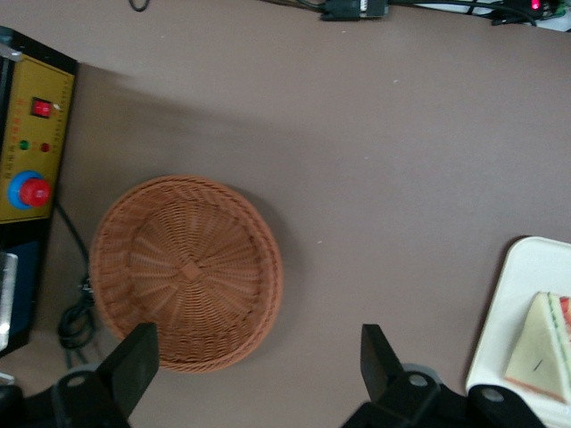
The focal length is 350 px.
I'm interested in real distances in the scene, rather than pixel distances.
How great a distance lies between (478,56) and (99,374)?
1.821ft

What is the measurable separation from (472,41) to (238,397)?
0.640 m

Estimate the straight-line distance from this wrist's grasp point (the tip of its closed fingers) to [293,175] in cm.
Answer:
37.6

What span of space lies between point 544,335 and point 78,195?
0.725 m

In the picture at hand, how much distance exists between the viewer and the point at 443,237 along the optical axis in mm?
501

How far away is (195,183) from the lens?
1.576ft

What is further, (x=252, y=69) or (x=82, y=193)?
(x=82, y=193)

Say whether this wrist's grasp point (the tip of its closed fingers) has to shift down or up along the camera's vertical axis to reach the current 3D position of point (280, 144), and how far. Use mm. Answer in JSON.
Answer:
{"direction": "up", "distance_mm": 164}

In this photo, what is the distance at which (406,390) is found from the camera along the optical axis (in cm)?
9.9

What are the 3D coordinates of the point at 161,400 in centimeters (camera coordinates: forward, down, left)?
(58.6, 31.1, 21.5)

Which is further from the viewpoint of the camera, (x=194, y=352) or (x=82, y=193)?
(x=82, y=193)

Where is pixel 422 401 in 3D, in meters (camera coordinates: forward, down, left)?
(0.094, 0.050, -0.037)

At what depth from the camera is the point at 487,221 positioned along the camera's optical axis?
1.611 feet

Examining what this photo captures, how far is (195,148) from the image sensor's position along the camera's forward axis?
21.04 inches

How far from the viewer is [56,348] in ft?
1.973

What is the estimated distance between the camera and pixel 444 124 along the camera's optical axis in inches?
19.12

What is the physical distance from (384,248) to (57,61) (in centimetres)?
54.6

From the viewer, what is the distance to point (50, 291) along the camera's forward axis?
0.591 meters

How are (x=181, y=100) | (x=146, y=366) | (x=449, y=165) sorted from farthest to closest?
(x=181, y=100) > (x=449, y=165) > (x=146, y=366)

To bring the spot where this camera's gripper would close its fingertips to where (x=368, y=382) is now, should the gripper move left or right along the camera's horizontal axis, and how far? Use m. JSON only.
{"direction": "right", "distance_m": 0.043}

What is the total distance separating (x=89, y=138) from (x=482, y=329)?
2.215ft

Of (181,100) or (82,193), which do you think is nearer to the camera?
(181,100)

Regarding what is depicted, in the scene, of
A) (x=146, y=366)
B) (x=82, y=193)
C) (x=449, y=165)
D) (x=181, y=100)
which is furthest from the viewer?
(x=82, y=193)

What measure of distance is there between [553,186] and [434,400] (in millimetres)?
509

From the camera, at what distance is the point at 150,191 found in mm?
498

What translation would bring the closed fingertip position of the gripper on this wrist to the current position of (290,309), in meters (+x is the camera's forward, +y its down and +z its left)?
(0.377, 0.090, -0.016)

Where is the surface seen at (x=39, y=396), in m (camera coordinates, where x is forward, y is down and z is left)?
(0.106, 0.055, 0.076)
